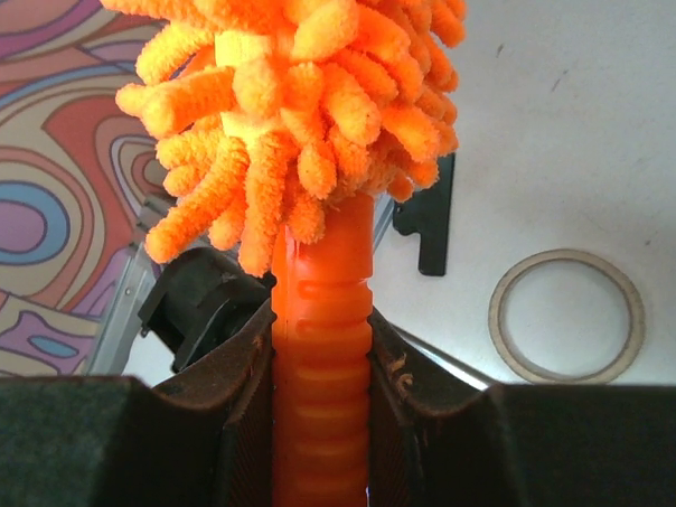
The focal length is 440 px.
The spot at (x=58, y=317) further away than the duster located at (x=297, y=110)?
Yes

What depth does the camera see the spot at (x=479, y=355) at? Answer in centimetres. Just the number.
32.4

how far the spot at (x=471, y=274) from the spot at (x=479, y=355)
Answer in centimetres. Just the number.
6.0

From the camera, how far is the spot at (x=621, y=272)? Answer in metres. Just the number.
0.283

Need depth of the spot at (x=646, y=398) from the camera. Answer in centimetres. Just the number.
3.4

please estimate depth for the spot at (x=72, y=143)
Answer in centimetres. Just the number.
49.6

